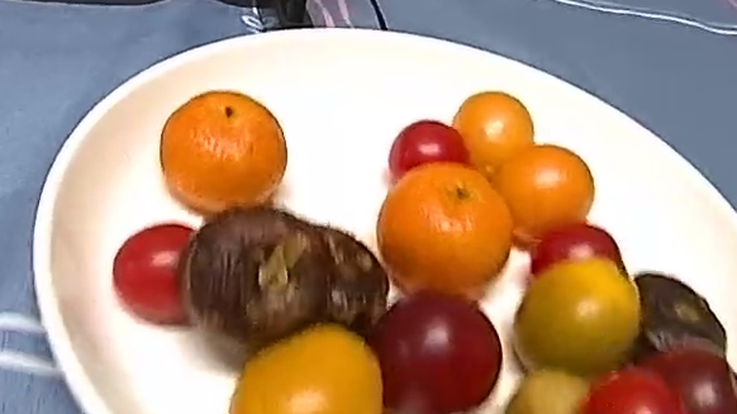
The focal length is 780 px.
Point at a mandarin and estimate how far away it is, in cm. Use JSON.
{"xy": [223, 148], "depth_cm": 25.6}
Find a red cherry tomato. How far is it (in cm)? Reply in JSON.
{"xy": [155, 272], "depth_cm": 22.3}
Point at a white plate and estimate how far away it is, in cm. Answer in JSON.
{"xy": [124, 413], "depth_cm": 18.4}
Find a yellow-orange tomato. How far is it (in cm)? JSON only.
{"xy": [305, 405], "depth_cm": 18.2}
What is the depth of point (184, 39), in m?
0.38
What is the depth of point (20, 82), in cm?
32.8
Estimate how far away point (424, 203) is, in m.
0.24
